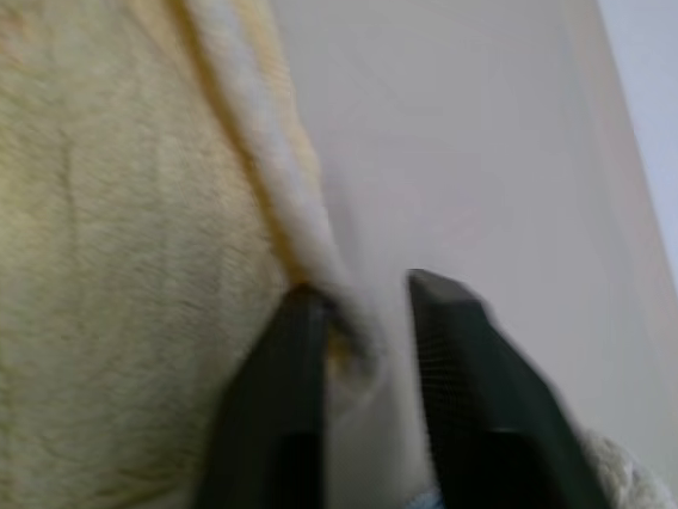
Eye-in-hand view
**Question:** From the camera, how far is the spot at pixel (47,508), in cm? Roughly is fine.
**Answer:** around 6 cm

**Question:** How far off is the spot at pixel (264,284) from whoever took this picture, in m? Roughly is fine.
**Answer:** around 0.08 m

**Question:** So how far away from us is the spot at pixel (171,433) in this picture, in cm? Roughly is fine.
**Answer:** around 7 cm

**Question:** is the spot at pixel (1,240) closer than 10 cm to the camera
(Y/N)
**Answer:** Y

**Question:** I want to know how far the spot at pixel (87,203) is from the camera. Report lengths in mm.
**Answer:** around 67 mm

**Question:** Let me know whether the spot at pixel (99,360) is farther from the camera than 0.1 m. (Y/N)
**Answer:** N

